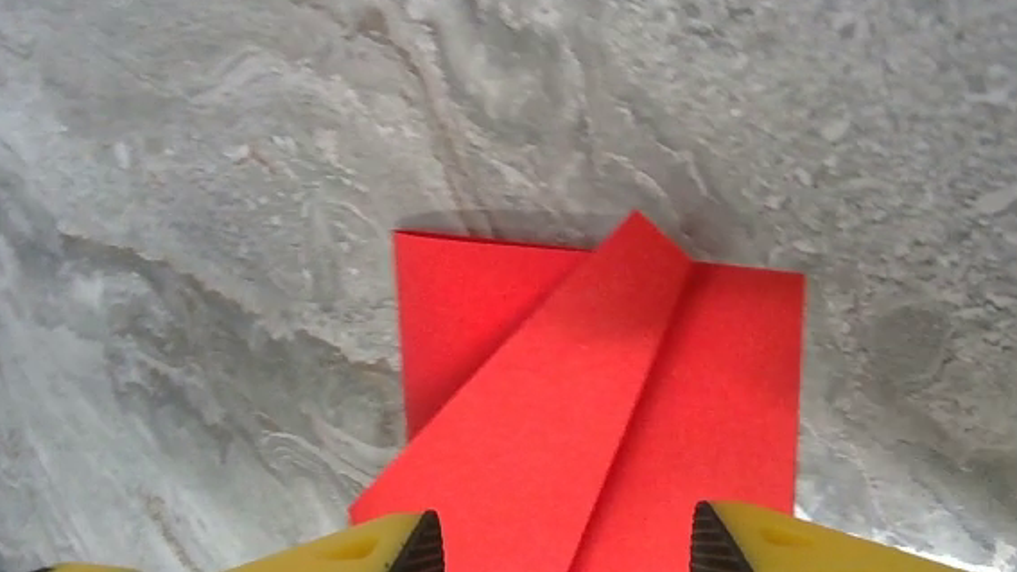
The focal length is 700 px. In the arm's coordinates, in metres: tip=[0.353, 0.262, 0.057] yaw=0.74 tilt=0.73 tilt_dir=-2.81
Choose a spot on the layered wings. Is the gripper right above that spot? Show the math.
Layered wings: pixel (592, 382)
Spot straight below the gripper: (706, 444)
Offset right in the image ≈ -0.021 m
Offset up in the image ≈ 0.008 m
Image right, in the arm's axes = (cos(yaw), sin(yaw)) = (cos(0.74), sin(0.74)) = (0.738, 0.674)
Image up, in the arm's axes = (-sin(yaw), cos(yaw)) = (-0.674, 0.738)
Move = offset right · image right + offset up · image up = -0.021 · (0.738, 0.674) + 0.008 · (-0.674, 0.738) = (-0.021, -0.008) m
Target = tip + move = (0.353, 0.262) + (-0.021, -0.008) = (0.332, 0.254) m
Length of the move = √((-0.021)² + (-0.008)²) = 0.022 m
Lined up (within 0.02 m)? 0.022 ≥ 0.02, so no
